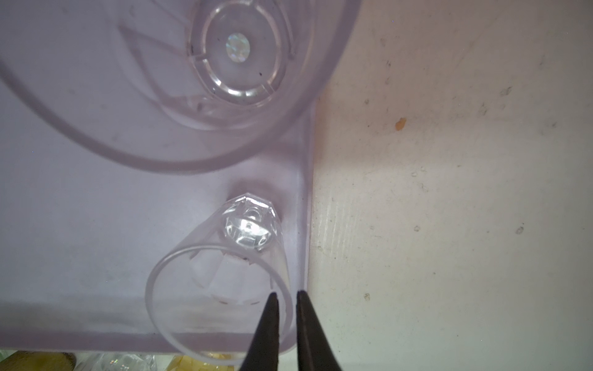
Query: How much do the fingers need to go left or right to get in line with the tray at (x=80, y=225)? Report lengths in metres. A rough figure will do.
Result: 0.15 m to the left
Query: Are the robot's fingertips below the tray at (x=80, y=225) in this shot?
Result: Yes
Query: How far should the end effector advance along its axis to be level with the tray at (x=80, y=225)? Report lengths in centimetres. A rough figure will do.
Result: About 7 cm
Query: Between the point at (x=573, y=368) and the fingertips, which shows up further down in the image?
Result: The point at (x=573, y=368)
